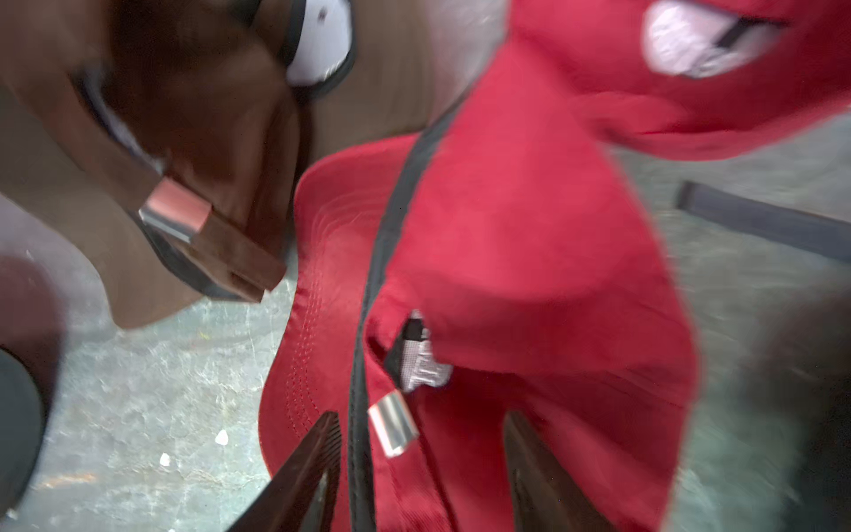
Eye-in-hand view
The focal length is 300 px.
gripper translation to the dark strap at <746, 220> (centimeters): 18.6 to the right, 3.1 up, 10.2 forward
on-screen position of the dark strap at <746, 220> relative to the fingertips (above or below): above
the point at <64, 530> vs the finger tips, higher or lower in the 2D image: lower
